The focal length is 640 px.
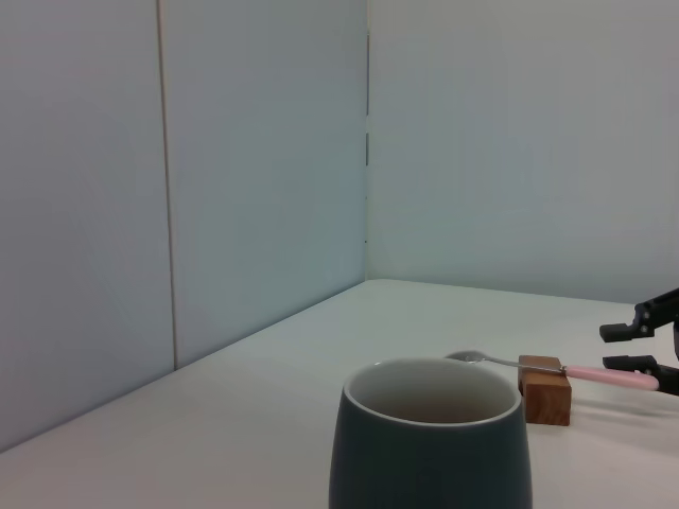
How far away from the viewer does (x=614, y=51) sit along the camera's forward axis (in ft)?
2.404

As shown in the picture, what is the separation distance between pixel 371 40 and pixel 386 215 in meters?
0.230

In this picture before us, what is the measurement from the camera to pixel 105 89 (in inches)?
18.19

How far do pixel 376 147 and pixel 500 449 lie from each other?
0.658 metres

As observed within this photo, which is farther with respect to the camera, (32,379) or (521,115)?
(521,115)

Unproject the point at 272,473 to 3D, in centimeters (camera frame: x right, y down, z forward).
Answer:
(-3.6, 12.9, 38.7)

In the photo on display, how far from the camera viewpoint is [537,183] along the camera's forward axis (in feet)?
2.602

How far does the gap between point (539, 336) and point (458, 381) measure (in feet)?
1.173

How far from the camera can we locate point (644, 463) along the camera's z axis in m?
0.392

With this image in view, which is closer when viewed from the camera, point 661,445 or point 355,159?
point 661,445

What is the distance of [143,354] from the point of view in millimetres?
515

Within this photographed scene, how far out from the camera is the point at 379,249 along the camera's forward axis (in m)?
0.894

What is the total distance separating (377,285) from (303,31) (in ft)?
1.102

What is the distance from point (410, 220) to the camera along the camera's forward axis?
86.9 centimetres

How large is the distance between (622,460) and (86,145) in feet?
1.322

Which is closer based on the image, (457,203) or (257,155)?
(257,155)

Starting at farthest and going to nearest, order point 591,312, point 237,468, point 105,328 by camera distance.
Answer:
point 591,312
point 105,328
point 237,468

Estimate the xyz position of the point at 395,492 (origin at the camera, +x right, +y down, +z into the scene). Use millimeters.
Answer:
(24, 90, 248)

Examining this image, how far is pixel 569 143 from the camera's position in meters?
0.769

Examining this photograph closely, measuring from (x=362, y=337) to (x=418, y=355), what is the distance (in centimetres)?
7.2

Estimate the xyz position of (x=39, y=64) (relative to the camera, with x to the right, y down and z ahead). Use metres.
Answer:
(-0.185, -0.122, 0.413)

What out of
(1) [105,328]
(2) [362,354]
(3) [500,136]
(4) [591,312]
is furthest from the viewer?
(3) [500,136]

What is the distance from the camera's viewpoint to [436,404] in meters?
0.311
